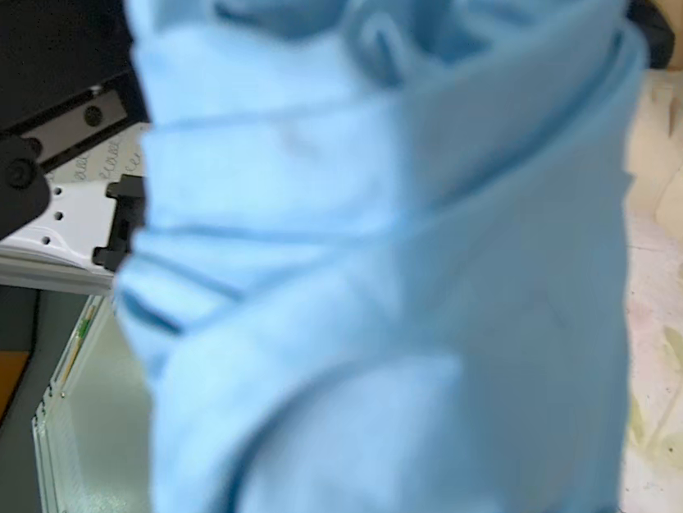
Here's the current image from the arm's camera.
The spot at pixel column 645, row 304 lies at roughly 0.281 m from the camera.
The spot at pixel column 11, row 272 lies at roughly 0.716 m from the camera.
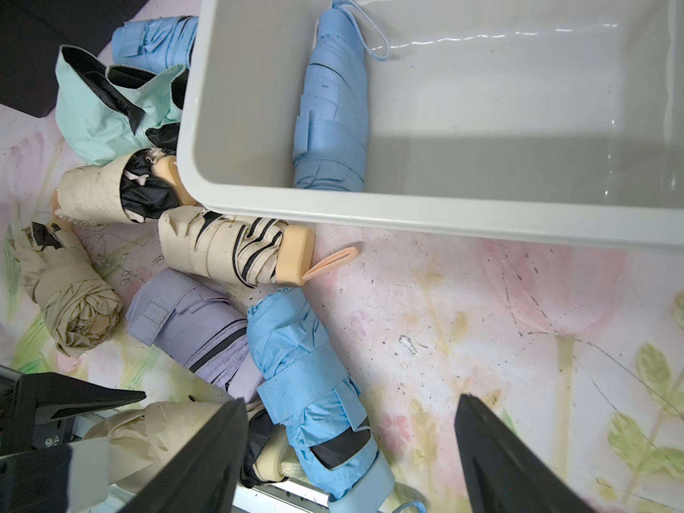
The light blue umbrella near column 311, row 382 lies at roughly 0.223 m from the camera.
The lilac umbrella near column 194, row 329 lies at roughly 0.280 m from the camera.
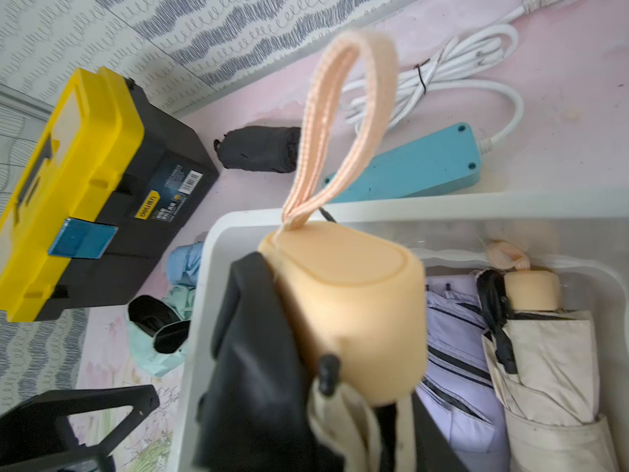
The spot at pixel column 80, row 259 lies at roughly 0.419 m from the camera.
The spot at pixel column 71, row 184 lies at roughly 0.356 m from the camera.
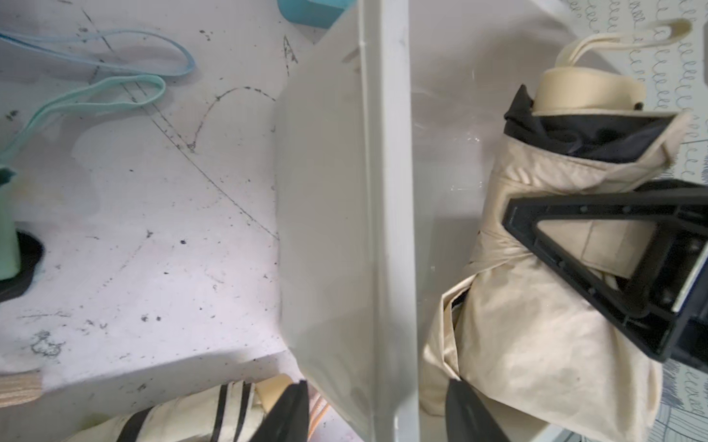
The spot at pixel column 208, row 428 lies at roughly 0.173 m from the camera.
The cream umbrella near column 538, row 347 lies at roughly 0.158 m from the camera.
